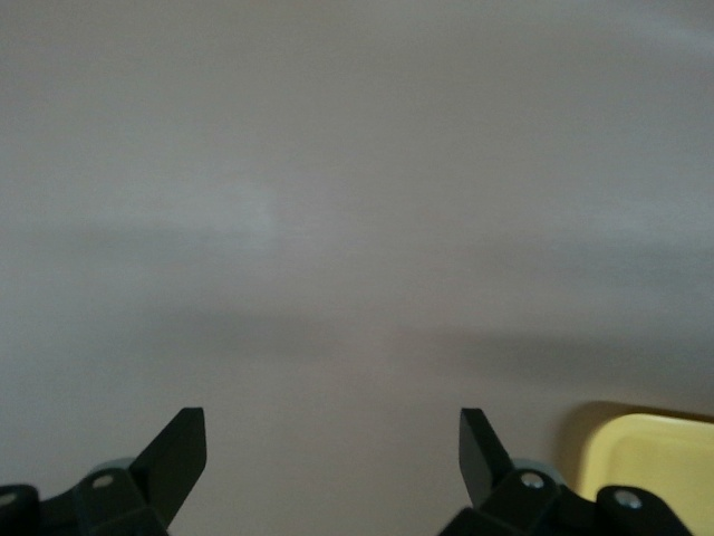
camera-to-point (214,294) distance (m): 0.383
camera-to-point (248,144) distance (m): 0.367
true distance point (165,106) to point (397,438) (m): 0.350
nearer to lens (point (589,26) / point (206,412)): point (589,26)
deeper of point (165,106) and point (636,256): point (165,106)
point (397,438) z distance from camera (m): 0.363
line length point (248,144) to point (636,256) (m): 0.321
